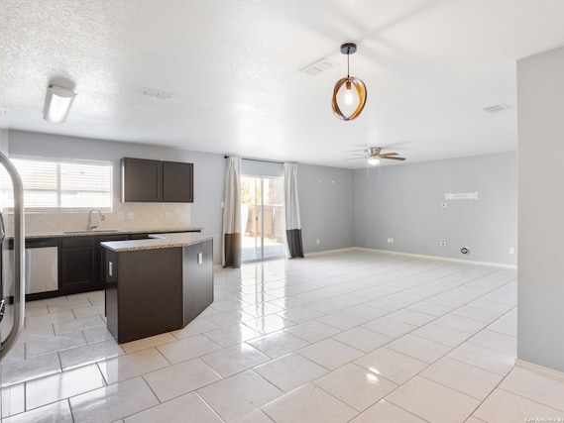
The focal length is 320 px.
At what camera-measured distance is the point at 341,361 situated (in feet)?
8.86

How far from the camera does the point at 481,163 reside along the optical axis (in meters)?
6.91

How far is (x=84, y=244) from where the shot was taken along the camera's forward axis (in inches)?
196

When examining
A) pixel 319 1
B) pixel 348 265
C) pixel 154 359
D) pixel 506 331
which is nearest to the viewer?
pixel 319 1

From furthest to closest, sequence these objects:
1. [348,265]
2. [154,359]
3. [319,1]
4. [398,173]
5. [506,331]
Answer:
[398,173] > [348,265] > [506,331] > [154,359] > [319,1]

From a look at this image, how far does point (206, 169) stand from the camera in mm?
6893

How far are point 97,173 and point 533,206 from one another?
610cm

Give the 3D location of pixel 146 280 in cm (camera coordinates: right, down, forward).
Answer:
(-135, 69, 325)

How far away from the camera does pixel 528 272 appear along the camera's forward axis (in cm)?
247

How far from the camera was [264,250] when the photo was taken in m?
7.97

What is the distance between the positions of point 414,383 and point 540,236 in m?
1.48

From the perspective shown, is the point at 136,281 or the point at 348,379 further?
the point at 136,281

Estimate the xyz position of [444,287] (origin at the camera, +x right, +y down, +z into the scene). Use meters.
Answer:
(2.62, 1.23, 5.08)

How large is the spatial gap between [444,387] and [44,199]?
5.88m

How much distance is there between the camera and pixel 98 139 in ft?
18.2

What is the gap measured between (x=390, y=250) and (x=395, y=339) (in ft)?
19.3

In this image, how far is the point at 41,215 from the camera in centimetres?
512

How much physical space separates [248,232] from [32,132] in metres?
4.46

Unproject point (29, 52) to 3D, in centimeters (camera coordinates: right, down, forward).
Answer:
(-191, -120, 249)

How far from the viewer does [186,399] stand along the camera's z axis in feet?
7.20

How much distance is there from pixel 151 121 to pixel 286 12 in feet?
9.95

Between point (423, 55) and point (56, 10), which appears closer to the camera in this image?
point (56, 10)
